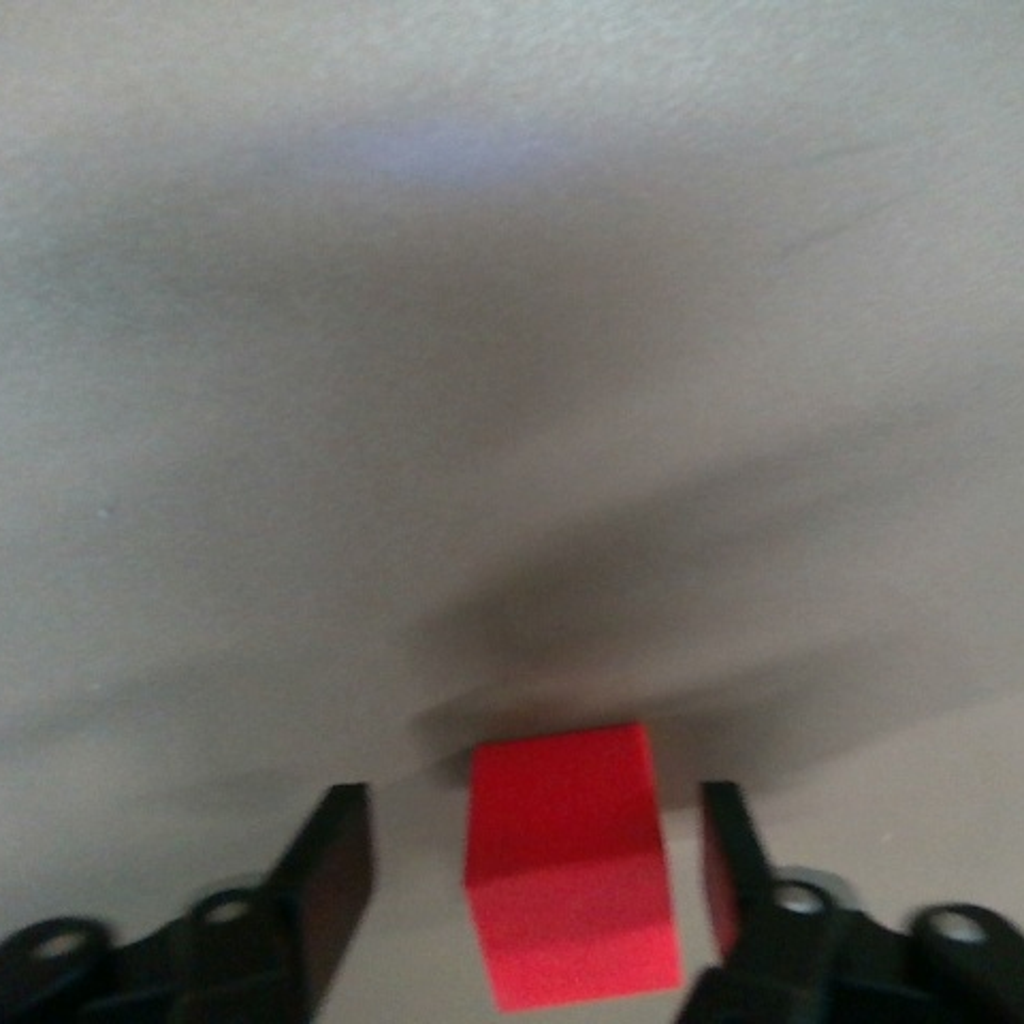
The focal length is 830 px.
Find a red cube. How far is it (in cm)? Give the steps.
Position in the image: (566, 852)
Edges: (463, 883), (664, 855)
Span in the image = sqrt((664 - 463)**2 + (883 - 855)**2) = 203 px
Real span ~ 3.5 cm
Distance = focal length * real span / span in the image = 830 * 3.5 / 203 = 14.3 cm
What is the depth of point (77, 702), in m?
0.158
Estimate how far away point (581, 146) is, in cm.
12.2
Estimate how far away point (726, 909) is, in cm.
12.8
